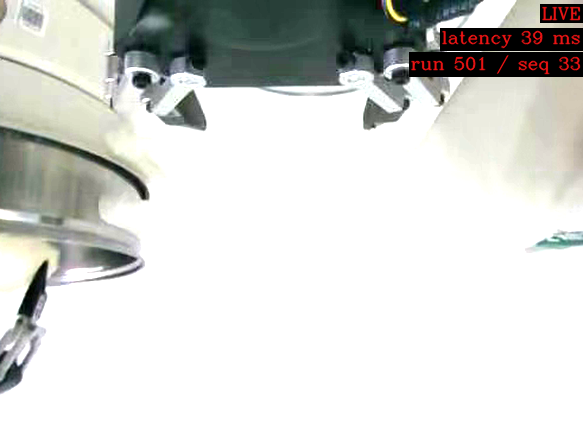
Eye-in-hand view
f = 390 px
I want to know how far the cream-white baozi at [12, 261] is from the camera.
389 mm.

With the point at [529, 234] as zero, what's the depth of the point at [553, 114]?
199 mm.

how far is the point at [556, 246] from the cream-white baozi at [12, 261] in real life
671 mm.

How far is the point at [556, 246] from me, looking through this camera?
542 mm.

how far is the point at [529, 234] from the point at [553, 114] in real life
351 mm.

